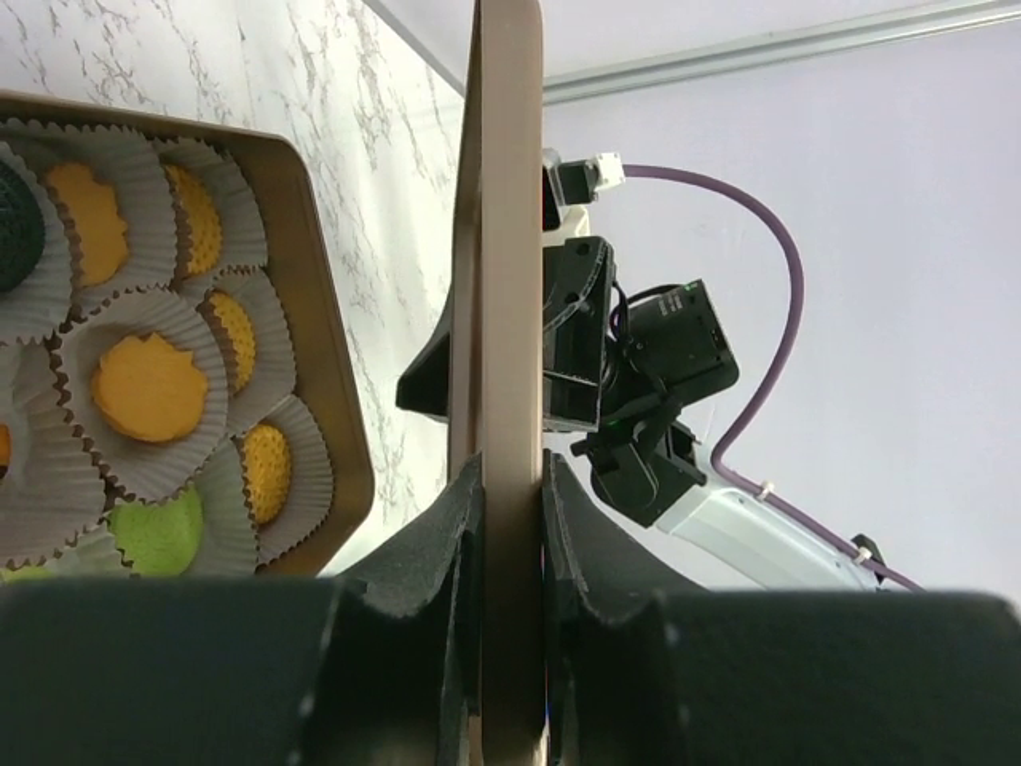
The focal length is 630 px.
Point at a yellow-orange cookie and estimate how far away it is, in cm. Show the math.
Location: (150, 390)
Endpoints: (100, 364), (201, 414)
Apparent span = √((201 - 100)² + (414 - 364)²) = 113 px
Real span ≈ 4.0 cm
Distance from the camera = focal length × real span / apparent span = 630 × 4.0 / 113 = 22.3 cm
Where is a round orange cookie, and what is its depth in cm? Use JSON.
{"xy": [200, 211], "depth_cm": 27.1}
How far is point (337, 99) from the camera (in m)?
0.443
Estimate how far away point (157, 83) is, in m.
0.279
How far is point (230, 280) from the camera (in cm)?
28.1
